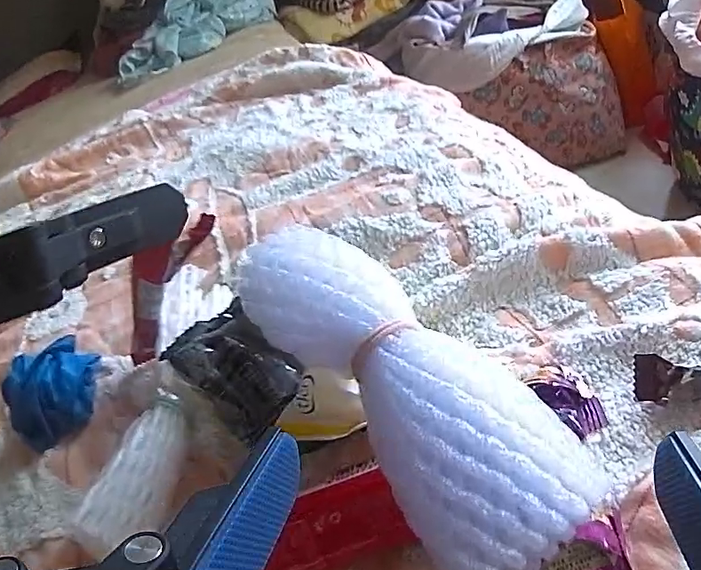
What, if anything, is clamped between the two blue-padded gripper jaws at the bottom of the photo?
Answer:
Nothing clearly clamped; white foam lies between them
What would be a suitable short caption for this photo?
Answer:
Foam netting and wrappers on a fluffy blanket
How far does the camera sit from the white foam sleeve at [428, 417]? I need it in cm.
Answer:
roughly 14 cm
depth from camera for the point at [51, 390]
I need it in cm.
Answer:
roughly 24 cm
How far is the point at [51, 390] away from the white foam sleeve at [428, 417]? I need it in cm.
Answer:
roughly 20 cm
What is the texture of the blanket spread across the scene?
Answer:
It has a fluffy, raised white pile with smoother peach-orange areas between.
